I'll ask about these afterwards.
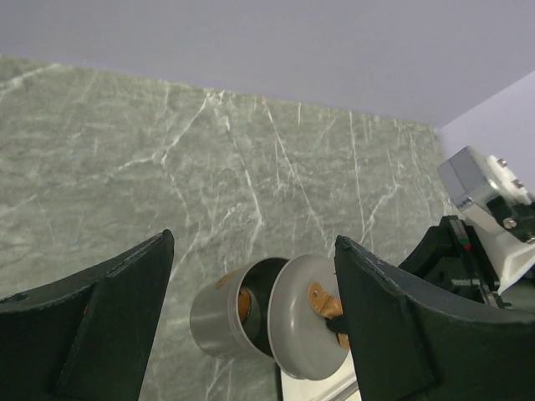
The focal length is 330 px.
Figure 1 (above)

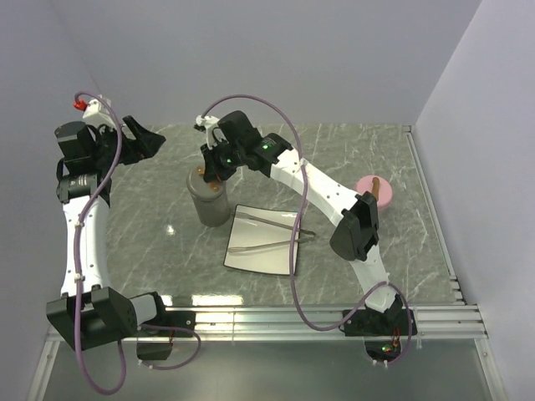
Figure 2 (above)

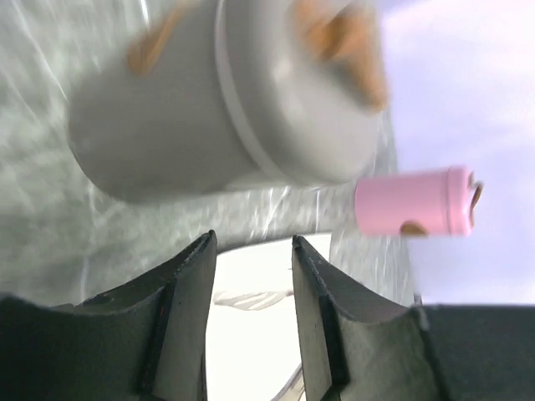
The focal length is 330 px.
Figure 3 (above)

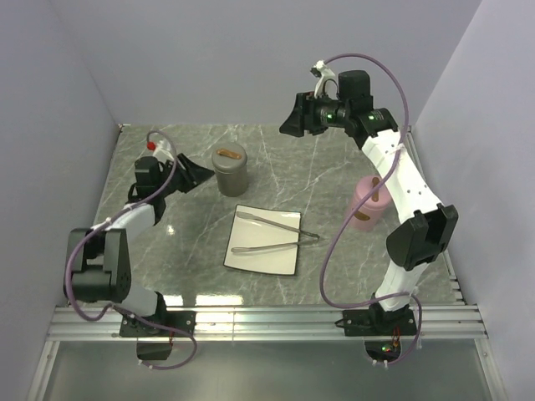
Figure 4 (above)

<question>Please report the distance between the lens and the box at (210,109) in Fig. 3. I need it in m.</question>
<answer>Approx. 0.132 m.</answer>
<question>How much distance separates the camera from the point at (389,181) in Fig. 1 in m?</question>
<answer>Approx. 0.756 m.</answer>
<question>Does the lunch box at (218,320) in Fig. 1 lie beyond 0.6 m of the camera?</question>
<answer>No.</answer>
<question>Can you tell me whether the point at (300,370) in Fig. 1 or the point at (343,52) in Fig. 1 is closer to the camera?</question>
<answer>The point at (300,370) in Fig. 1.</answer>
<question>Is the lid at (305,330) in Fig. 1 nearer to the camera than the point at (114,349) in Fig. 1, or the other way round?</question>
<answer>The point at (114,349) in Fig. 1.</answer>
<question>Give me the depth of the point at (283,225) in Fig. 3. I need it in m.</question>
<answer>Approx. 0.382 m.</answer>
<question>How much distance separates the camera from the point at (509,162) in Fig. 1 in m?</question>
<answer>Approx. 0.826 m.</answer>
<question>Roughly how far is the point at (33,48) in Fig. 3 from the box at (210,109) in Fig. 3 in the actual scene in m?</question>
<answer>Approx. 0.141 m.</answer>
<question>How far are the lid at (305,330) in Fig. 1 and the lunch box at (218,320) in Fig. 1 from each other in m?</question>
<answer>Approx. 0.122 m.</answer>
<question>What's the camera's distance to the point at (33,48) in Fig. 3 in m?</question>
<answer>Approx. 0.192 m.</answer>
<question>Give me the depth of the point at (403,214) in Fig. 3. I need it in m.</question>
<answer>Approx. 0.507 m.</answer>
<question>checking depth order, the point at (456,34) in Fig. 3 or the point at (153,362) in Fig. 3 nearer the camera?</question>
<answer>The point at (153,362) in Fig. 3.</answer>
